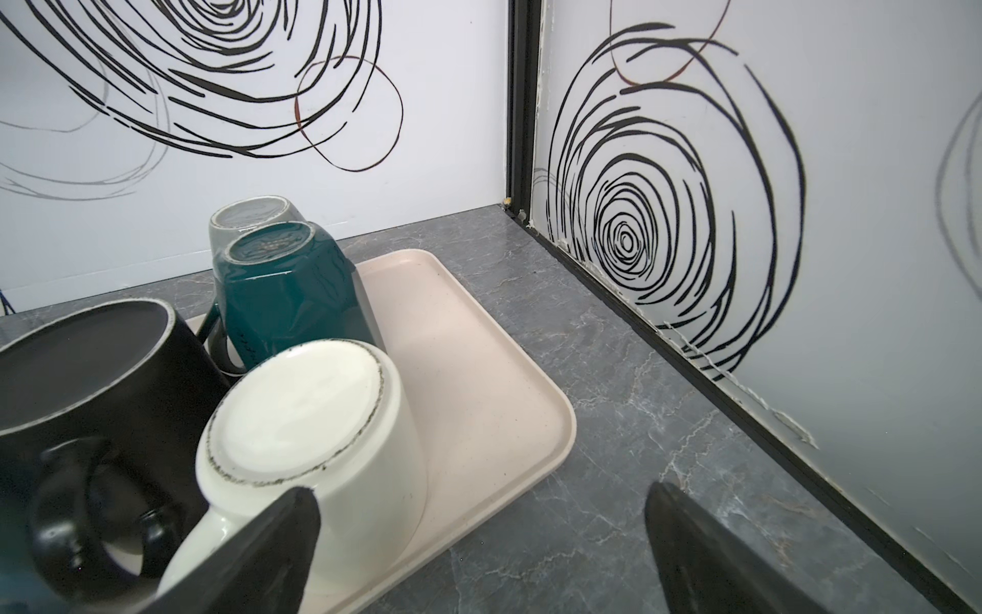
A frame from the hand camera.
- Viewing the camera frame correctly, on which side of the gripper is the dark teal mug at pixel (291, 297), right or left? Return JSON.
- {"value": "left"}
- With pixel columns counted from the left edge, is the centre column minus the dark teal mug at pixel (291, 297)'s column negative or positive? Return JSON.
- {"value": "positive"}
